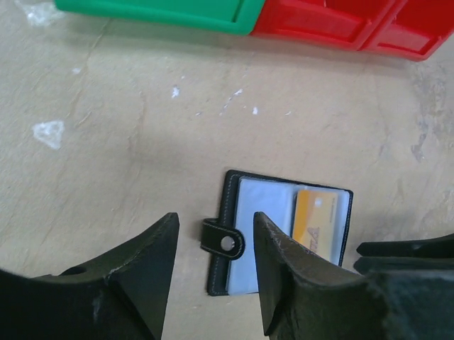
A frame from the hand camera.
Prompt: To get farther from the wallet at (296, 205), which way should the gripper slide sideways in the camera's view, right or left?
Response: Left

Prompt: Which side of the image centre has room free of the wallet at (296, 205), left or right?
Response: Left

